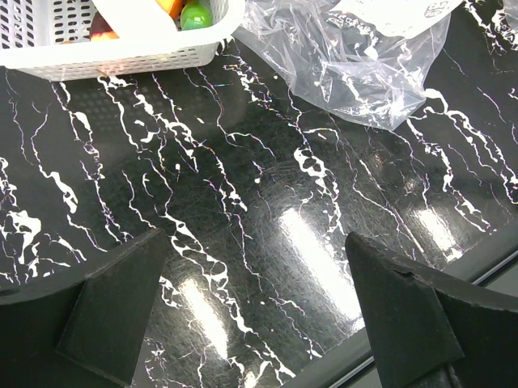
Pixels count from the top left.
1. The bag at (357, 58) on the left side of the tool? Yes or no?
No.
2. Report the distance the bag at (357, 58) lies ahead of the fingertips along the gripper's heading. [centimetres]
Approximately 29.1 centimetres.
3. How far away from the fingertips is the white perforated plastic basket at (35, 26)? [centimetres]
Approximately 38.8 centimetres.
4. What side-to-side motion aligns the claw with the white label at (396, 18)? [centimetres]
Right 16.9 centimetres.
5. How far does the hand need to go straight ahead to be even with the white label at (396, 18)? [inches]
Approximately 13.3 inches.
